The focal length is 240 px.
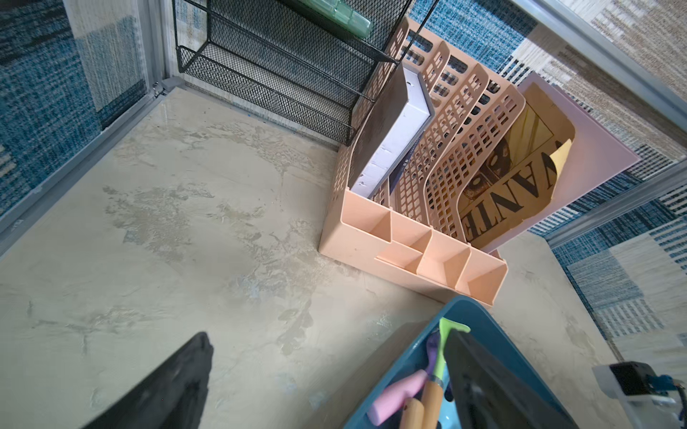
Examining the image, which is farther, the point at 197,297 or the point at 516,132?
the point at 516,132

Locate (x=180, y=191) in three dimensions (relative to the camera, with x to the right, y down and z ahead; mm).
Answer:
(-233, -23, 369)

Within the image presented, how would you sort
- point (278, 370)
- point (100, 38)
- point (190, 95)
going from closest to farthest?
point (278, 370) → point (100, 38) → point (190, 95)

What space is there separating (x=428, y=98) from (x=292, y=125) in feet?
1.011

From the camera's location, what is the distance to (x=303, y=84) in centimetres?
51.9

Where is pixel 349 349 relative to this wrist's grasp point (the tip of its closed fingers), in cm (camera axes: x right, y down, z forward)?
(2.3, 13.1, 23.4)

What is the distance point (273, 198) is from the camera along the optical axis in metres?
0.431

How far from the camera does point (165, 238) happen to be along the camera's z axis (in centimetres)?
32.2

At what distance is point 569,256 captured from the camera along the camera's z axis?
780 mm

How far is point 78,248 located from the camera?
27.9 centimetres

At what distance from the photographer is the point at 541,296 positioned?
0.577 m

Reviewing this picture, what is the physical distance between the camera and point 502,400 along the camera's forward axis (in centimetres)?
6.8

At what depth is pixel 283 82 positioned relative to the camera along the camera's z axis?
51.4 centimetres

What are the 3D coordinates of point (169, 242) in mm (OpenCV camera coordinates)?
(-218, 43, 321)

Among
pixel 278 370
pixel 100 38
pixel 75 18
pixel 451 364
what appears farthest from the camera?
pixel 100 38

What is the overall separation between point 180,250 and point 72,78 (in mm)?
281

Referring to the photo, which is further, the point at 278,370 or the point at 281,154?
the point at 281,154

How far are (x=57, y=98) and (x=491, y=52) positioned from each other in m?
0.702

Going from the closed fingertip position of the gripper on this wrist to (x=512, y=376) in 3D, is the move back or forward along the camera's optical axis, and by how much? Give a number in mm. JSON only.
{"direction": "back", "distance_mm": 25}

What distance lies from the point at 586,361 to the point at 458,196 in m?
0.427

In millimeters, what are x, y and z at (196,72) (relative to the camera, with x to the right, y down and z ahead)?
(-243, -227, 430)

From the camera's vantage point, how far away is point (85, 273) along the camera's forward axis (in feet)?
0.880

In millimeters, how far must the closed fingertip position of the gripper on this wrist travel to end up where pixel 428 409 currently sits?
259

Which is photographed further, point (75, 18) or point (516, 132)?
point (516, 132)

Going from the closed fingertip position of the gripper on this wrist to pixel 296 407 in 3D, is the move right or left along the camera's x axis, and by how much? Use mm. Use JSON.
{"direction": "left", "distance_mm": 40}

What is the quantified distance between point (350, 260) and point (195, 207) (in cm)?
25.0

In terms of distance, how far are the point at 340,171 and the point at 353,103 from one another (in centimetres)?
16.4
